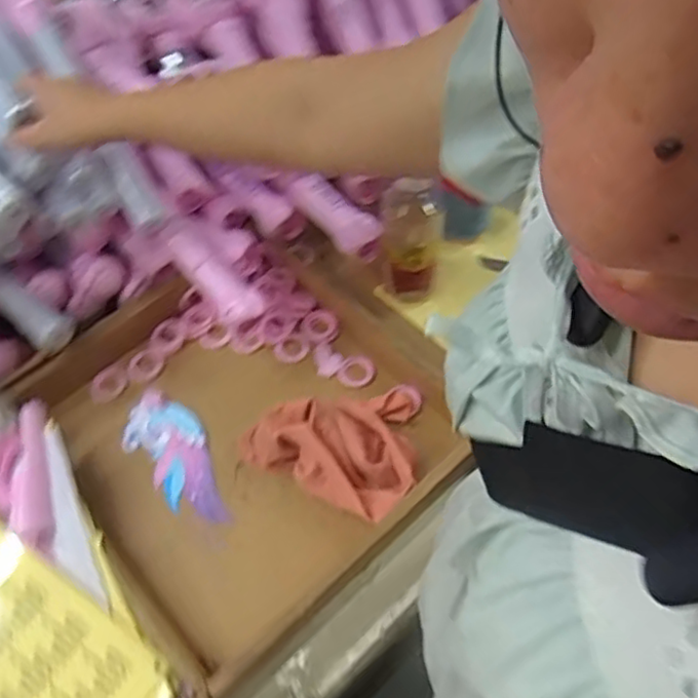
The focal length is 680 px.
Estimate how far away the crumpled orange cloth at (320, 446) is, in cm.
69.2
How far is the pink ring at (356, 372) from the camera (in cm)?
75.6
